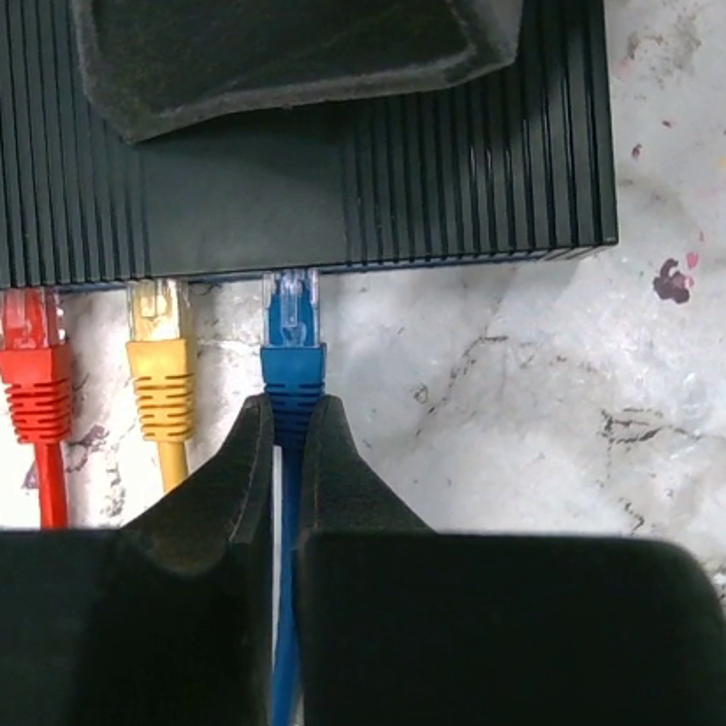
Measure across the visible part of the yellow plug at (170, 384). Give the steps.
Actual size: about 1.3 cm
Edges: (133, 389), (194, 381)
Size in pixels = sqrt((194 - 133)^2 + (389 - 381)^2) = 62 px
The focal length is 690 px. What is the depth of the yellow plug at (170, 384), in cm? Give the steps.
Depth = focal length * actual size / size in pixels = 690 * 1.3 / 62 = 14.5 cm
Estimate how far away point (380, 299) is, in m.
0.157
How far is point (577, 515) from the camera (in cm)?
15.5
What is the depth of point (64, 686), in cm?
3.3
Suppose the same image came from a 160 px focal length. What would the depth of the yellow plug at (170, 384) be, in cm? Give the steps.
Depth = focal length * actual size / size in pixels = 160 * 1.3 / 62 = 3.4 cm
